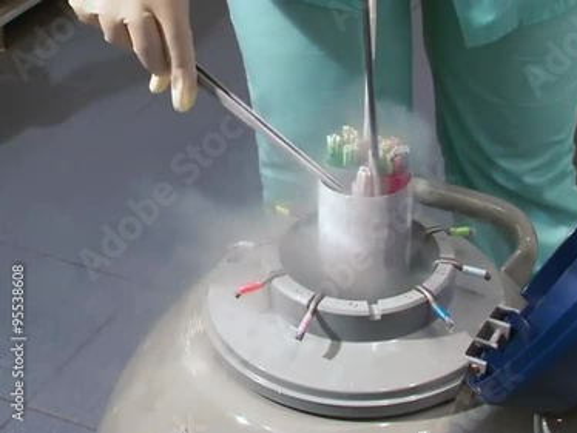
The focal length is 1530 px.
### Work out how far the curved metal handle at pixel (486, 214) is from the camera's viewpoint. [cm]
About 181.1 centimeters from the camera.

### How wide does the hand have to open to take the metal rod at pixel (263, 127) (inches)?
Roughly 0.4 inches.

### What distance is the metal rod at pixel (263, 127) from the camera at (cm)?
Depth: 153.4 centimeters.

